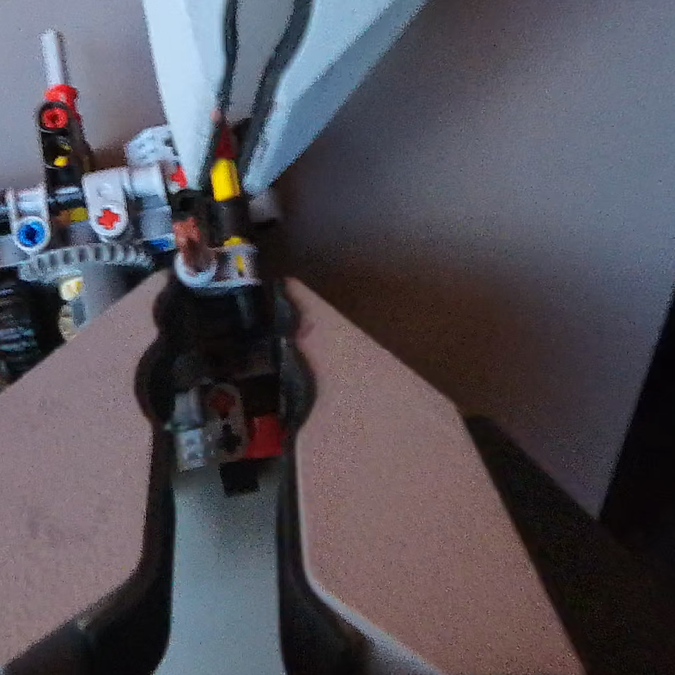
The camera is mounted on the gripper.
**Question:** Of the spot at pixel [154, 148] and the spot at pixel [313, 592], which has the smaller depth?
**Answer:** the spot at pixel [313, 592]

**Question:** Please tell me the depth of the spot at pixel [307, 430] as seen from the camera. Don't use digits.
**Answer:** nine centimetres

**Question:** The spot at pixel [13, 652] and the spot at pixel [461, 352]: how much farther off is the second one? Don't use digits.
**Answer:** eleven centimetres

